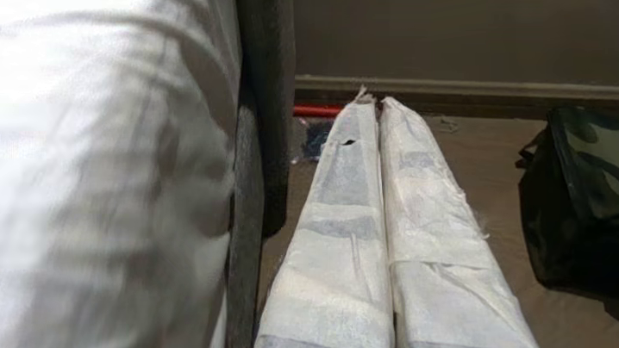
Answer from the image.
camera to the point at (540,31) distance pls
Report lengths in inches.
The range from the camera to the point at (540,31) is 33.2in.

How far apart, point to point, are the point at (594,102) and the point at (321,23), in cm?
A string stretched from the point at (594,102) to the point at (321,23) would measure 49.5cm.

